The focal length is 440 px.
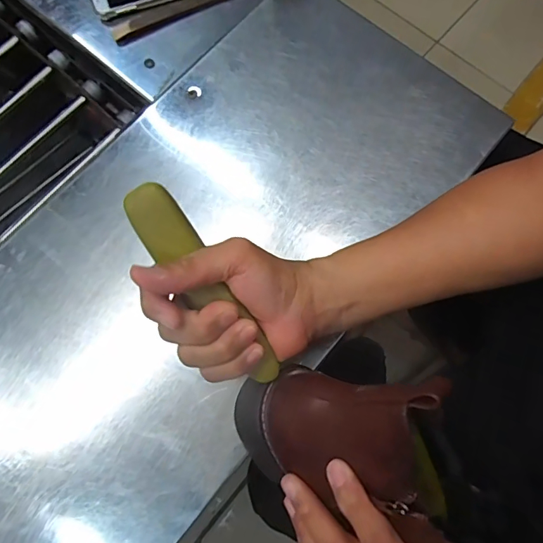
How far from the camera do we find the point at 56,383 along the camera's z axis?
40.7cm

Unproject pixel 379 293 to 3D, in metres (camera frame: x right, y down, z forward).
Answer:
(0.079, 0.015, 0.314)

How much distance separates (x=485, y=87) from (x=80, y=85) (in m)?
1.299

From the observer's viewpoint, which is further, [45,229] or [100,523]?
[45,229]

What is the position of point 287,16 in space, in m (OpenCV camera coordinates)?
(0.018, -0.280, 0.470)

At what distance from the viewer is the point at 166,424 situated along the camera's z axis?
0.389 metres

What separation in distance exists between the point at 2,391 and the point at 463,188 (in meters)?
0.425

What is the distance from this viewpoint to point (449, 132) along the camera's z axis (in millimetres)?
430

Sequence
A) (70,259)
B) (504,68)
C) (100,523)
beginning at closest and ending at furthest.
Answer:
(100,523), (70,259), (504,68)

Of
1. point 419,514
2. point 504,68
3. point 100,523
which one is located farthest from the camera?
point 504,68

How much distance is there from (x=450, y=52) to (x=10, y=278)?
137.7 centimetres

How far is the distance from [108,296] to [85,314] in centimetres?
2.5

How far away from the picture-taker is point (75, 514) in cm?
38.3

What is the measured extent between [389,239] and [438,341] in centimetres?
19.7

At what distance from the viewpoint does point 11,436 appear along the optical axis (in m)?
0.399

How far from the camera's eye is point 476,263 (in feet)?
1.012

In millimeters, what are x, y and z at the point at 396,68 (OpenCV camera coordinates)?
(133, -214, 445)

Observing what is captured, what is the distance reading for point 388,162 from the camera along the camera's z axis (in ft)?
1.397

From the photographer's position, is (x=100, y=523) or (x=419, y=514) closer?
(x=419, y=514)

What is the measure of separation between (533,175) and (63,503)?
45.5 cm

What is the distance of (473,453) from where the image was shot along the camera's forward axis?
41.4 cm

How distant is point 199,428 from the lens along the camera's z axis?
38.5cm

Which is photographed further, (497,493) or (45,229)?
(45,229)
